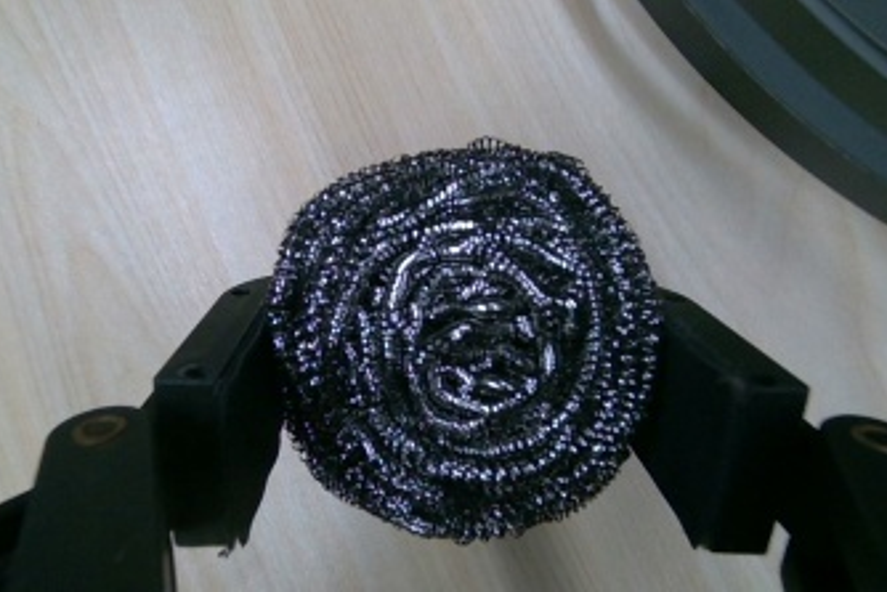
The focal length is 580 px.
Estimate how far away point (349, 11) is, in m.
0.16
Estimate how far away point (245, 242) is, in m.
0.16
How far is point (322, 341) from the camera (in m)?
0.07
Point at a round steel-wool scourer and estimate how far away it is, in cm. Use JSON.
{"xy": [466, 298], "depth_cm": 6.5}
